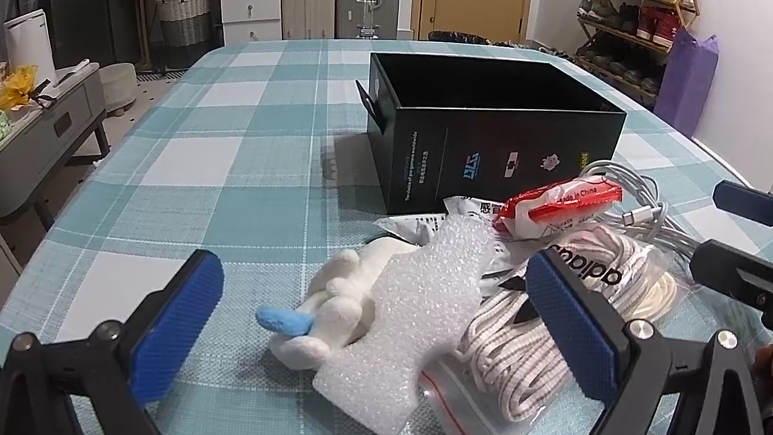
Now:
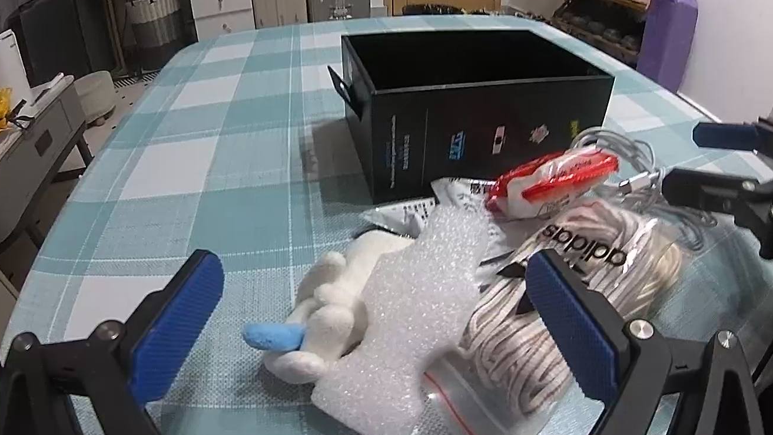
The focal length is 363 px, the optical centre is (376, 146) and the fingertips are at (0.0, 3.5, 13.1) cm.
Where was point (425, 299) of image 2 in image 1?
[430, 298]
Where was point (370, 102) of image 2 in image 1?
[394, 117]
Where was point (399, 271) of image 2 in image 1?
[408, 271]
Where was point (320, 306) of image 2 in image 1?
[331, 297]
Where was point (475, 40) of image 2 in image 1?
[498, 69]
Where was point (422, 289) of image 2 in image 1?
[428, 289]
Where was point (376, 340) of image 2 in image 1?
[381, 332]
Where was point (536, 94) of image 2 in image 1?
[550, 124]
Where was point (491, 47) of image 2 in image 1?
[512, 77]
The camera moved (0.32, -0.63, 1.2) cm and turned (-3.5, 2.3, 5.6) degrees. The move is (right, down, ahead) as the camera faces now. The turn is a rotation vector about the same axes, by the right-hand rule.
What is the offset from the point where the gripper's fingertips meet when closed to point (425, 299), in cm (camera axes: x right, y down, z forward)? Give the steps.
In image 1: (430, 298)
Lens distortion: small
Without the rotation = (430, 298) rotated by (3.5, -2.3, -5.6) degrees = (427, 267)
Parallax in y = 267 - 299 = -32 px
Pixels from centre = 267 - 146 = 121 px
Depth = (focal length * move down - pixels from centre * move ahead) / parallax = (363 * (-0.63) - 121 * 1.2) / (-32) = (-228.69 - 145.2) / (-32) = -373.89 / (-32) = 11.7 cm
Right of the camera ≈ 1.7 cm
Down from the camera ≈ 5.3 cm
Offset = (right, down, depth) - fingertips = (1.7, 5.3, 11.7) - (0.0, 3.5, 13.1) = (1.7, 1.8, -1.4) cm
Is that point where the fingertips would close? maybe
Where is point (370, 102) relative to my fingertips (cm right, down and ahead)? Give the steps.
In image 1: (394, 117)
Lens distortion: small
Without the rotation = (394, 117) rotated by (3.5, -2.3, -5.6) degrees = (375, 94)
Parallax in y = 94 - 102 = -8 px, too small to triangulate
Depth by eye ≈ 18.9 cm
Right of the camera = (x - centre x) * depth / focal length = (370 - 376) * 18.9 / 363 = -0.3 cm
Down from the camera = (y - centre y) * depth / focal length = (102 - 146) * 18.9 / 363 = -2.3 cm
Offset = (right, down, depth) - fingertips = (-0.3, -2.3, 18.9) - (0.0, 3.5, 13.1) = (-0.3, -5.8, 5.8) cm
Is that point where the fingertips would close? no
